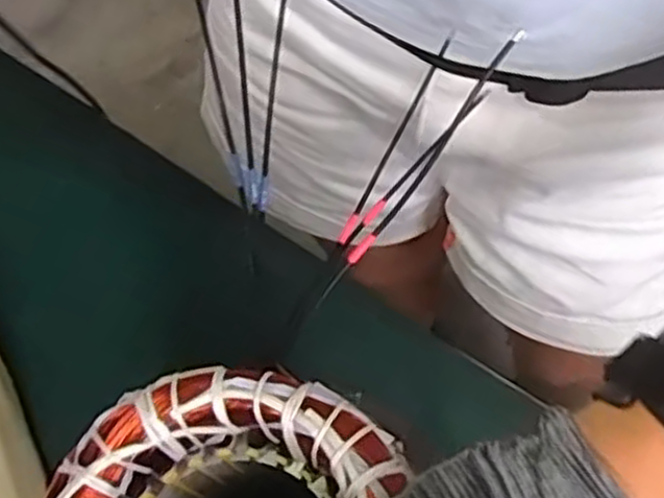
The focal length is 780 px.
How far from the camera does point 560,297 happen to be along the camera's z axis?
499 mm

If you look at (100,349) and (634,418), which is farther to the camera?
(100,349)

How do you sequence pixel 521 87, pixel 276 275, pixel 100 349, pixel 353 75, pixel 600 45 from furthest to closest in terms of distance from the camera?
pixel 276 275
pixel 100 349
pixel 353 75
pixel 521 87
pixel 600 45

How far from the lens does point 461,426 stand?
466 mm

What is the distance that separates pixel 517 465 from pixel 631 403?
0.138 feet

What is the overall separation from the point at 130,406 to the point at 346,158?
0.274 metres

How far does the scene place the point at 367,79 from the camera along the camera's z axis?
1.365 ft

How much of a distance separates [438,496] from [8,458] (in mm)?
294

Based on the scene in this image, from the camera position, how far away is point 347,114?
1.589 feet

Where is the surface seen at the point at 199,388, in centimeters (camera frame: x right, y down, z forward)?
(-4.8, 5.1, 28.4)

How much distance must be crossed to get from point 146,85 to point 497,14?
4.158 feet

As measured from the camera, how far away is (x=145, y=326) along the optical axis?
1.758 feet

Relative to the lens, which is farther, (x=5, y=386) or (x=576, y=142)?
(x=5, y=386)

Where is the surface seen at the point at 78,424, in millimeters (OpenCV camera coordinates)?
(-158, 110, 494)

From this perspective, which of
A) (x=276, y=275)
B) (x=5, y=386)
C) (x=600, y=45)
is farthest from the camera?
(x=276, y=275)

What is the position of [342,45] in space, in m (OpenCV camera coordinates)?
(0.006, -0.105, 0.406)

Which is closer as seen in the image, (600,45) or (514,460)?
(514,460)

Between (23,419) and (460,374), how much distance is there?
260 mm

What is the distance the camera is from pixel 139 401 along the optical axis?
0.935 ft

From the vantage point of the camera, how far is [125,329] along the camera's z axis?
1.733 feet

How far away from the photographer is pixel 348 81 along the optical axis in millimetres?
432

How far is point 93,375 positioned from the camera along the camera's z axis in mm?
509

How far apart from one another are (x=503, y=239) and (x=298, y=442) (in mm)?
255
